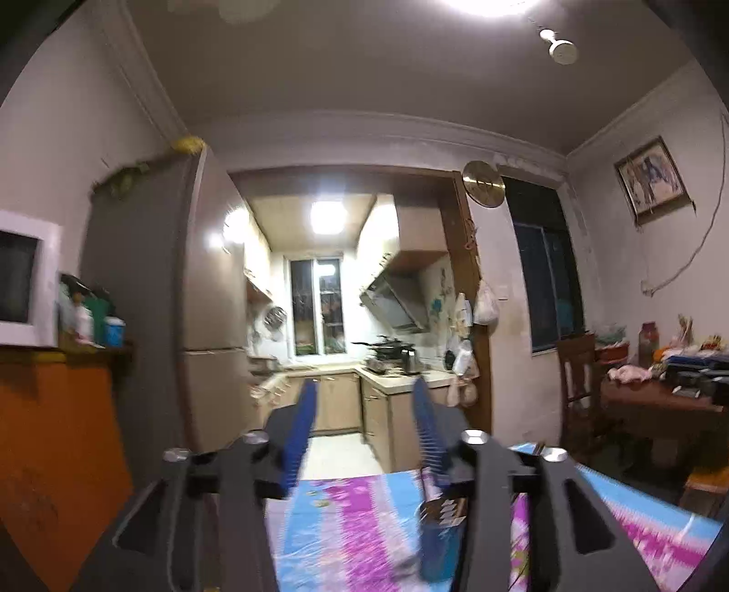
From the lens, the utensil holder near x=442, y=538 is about 26.9 cm away.
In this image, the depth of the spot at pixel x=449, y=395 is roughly 167.3 cm.
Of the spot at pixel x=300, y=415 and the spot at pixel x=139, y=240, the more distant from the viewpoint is the spot at pixel x=139, y=240.
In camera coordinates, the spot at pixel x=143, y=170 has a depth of 71.8 cm.
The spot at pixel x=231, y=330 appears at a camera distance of 103.4 cm.
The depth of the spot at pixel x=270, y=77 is 111.2 cm.
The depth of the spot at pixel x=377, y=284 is 268.3 cm.
